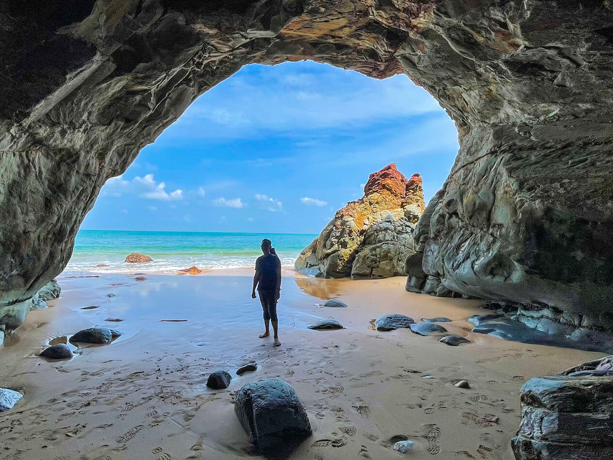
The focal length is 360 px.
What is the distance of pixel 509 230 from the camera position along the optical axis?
6.52 meters

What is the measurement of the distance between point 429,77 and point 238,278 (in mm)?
10511

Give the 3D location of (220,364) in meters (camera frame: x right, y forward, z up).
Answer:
(-1.15, 4.76, -1.78)

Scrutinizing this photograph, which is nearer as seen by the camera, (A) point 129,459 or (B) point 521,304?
(A) point 129,459

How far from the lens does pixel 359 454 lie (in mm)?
2783

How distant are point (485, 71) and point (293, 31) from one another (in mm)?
3247

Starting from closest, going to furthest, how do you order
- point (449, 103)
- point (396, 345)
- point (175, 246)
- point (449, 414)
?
point (449, 414)
point (396, 345)
point (449, 103)
point (175, 246)

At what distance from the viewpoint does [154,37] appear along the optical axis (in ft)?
14.5

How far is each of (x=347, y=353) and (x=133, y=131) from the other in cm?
507

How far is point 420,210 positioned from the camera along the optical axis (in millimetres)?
18027

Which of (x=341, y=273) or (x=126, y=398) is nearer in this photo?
(x=126, y=398)

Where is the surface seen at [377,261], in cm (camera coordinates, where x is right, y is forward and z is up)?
(281, 1477, -127)

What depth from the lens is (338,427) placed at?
3151 millimetres

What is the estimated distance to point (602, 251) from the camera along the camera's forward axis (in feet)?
18.1

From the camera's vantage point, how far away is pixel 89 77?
171 inches

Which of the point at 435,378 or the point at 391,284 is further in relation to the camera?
the point at 391,284

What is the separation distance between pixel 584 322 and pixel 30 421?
7352 millimetres

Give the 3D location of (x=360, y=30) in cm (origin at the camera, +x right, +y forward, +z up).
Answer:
(89, 618, 333)

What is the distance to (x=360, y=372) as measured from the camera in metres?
4.45

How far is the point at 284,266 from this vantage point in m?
20.3

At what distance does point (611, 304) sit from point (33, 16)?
8.20 meters

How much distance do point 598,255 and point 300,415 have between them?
5.08 m

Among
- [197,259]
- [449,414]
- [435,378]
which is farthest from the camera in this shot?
[197,259]
